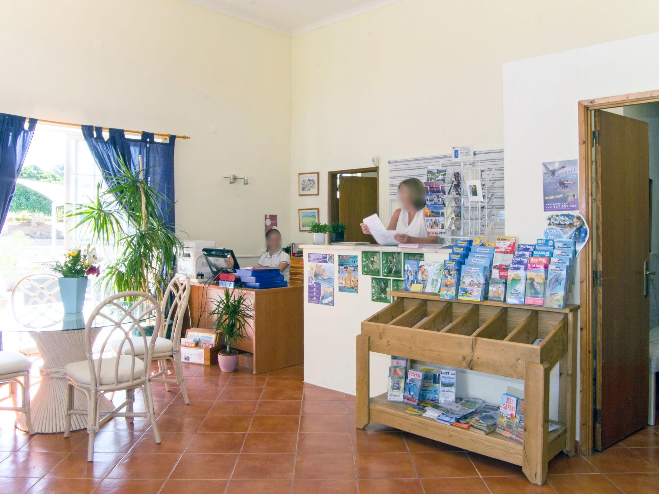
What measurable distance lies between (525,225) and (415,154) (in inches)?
107

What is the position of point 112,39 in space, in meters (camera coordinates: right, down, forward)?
(-2.33, -2.23, 5.50)

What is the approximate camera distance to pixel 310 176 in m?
7.05

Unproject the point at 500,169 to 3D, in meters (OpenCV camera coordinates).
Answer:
(1.71, -0.78, 5.12)

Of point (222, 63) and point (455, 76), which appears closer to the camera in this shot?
point (455, 76)

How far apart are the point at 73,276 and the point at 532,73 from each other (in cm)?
339

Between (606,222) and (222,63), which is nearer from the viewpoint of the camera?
(606,222)

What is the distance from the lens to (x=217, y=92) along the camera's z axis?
6457 millimetres

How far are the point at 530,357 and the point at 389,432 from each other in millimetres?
1202

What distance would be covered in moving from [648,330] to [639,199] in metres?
0.92

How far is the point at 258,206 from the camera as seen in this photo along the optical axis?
6956mm

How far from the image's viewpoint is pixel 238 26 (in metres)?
6.63

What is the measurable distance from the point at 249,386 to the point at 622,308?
2.97 meters

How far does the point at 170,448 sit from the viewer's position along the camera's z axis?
125 inches

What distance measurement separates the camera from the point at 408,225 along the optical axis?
223 inches

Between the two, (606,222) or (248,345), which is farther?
(248,345)

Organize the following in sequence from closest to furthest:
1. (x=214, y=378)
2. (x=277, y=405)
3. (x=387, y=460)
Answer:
(x=387, y=460) → (x=277, y=405) → (x=214, y=378)

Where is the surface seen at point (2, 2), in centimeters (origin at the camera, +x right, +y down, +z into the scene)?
(-303, -227, 474)

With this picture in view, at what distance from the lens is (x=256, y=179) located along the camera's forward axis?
6923mm

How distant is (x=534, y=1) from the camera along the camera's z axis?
491 cm

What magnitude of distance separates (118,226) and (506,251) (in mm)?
3763

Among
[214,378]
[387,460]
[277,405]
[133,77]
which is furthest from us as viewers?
[133,77]

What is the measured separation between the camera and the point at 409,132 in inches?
233
